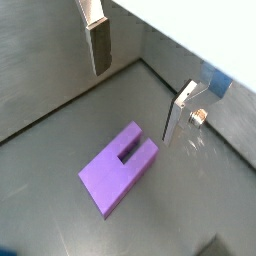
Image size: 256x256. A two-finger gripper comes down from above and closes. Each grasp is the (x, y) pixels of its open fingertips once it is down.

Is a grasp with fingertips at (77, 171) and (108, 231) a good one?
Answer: No

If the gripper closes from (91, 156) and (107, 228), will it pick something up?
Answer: Yes

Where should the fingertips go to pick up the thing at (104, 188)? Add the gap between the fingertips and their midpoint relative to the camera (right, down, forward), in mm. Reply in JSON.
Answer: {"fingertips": [[103, 145], [139, 193]], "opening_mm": 74, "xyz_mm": [-7, 42, 221]}

